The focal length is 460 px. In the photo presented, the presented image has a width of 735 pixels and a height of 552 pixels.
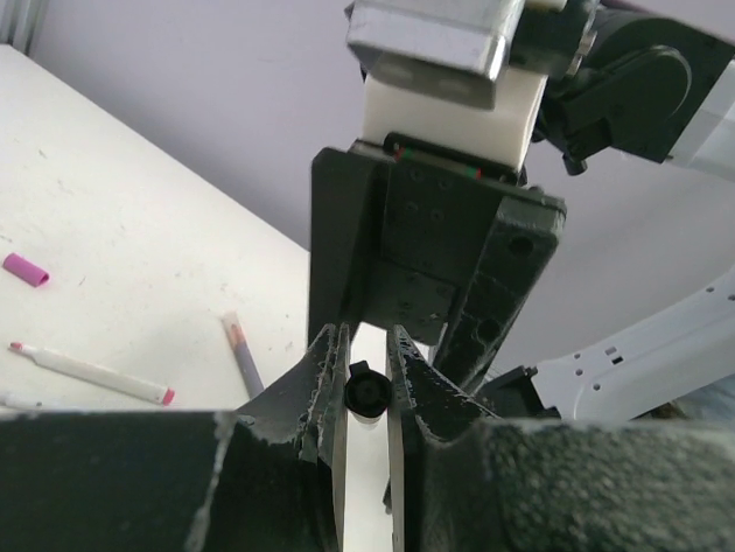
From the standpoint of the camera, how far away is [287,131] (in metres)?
0.632

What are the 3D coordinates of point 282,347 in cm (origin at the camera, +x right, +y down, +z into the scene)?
(-8.7, 7.3, 47.1)

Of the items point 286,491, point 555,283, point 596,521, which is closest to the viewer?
point 596,521

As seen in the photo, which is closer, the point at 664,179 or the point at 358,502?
the point at 358,502

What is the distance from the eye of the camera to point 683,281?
0.613m

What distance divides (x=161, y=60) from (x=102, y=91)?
10.9 cm

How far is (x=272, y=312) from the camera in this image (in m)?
0.505

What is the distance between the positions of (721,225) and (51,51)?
3.072 ft

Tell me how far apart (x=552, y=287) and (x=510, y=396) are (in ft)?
1.050

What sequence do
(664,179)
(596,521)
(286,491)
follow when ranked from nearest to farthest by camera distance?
(596,521) < (286,491) < (664,179)

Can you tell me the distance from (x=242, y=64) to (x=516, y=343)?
0.559 meters

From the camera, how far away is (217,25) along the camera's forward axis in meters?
0.594

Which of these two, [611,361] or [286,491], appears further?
[611,361]

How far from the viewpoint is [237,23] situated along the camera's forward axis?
58.9cm

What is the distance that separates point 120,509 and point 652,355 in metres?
0.382

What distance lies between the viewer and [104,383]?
32.7 cm

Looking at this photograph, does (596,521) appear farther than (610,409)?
No

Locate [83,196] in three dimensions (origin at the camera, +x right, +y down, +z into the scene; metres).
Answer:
(-0.293, -0.082, 0.469)

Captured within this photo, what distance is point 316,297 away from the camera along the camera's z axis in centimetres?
17.3

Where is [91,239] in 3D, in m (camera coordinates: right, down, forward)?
(-0.262, -0.034, 0.431)

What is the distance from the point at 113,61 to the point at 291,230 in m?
0.338

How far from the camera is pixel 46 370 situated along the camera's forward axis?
0.313 meters

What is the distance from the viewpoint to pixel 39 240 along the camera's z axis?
39.4 cm
